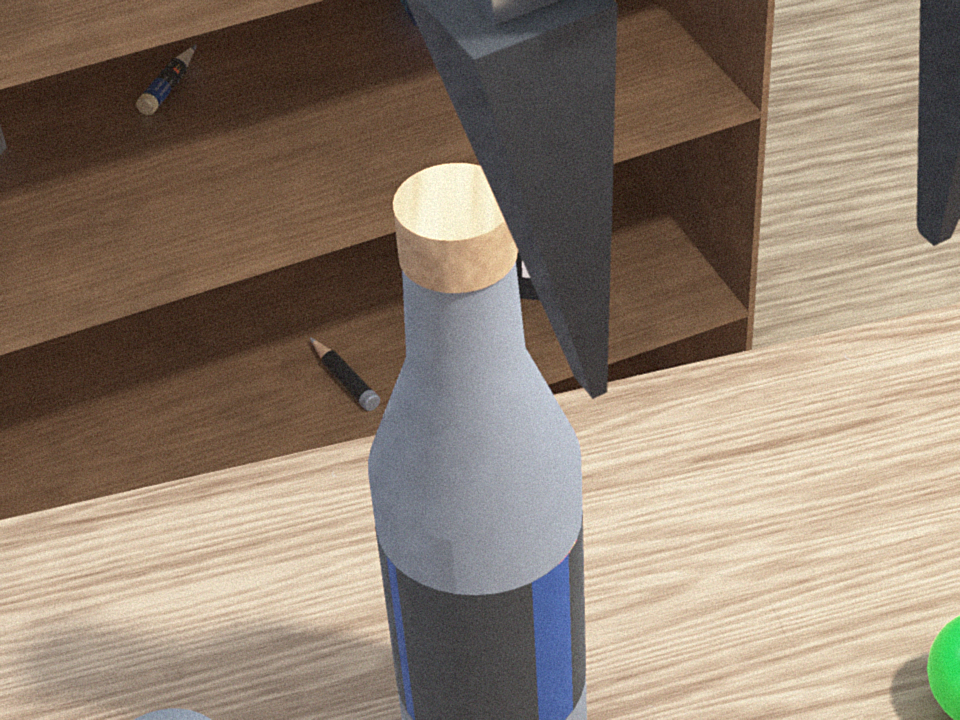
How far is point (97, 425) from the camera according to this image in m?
1.494

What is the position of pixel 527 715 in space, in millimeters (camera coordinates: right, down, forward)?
(14, 107, 565)

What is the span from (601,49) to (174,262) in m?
1.081

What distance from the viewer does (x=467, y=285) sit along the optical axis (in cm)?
46.3

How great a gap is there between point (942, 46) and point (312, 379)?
1222 mm

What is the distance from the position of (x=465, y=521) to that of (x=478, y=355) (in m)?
0.051

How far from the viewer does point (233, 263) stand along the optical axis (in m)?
1.315

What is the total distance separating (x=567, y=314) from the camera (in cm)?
30.3

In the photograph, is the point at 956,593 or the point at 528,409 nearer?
the point at 528,409

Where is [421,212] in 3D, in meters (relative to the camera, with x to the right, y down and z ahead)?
(-0.014, -0.036, 0.461)

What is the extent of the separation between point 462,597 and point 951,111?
24.4 cm

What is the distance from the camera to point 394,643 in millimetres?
567

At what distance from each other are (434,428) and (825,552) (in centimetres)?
23.1

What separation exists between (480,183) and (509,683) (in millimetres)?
162

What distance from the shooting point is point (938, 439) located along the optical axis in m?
0.712

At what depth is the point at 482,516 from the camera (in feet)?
1.650

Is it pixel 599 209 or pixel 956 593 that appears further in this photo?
pixel 956 593

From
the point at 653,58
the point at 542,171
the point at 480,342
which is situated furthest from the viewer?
the point at 653,58

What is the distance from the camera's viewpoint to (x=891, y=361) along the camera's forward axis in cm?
74.3

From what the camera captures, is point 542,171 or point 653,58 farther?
point 653,58

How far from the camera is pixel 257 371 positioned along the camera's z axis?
60.19 inches

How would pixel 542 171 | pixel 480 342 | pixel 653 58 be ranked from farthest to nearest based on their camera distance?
1. pixel 653 58
2. pixel 480 342
3. pixel 542 171

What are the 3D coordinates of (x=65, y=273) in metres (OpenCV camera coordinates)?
(-0.290, -0.061, 1.316)
